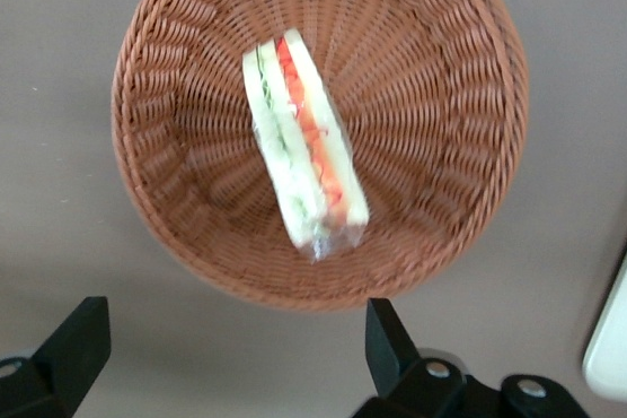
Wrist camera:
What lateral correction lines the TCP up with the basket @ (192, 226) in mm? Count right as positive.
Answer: -53
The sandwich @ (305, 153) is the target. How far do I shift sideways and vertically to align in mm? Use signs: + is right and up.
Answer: 32, 40
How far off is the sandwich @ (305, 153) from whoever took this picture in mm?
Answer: 274
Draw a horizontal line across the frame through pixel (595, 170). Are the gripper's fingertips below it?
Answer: yes
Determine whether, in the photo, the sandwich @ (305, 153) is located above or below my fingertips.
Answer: above
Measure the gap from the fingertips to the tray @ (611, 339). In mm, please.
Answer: 426
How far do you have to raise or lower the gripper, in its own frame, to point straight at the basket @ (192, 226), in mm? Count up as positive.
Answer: -30
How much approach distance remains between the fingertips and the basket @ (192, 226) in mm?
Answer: 189
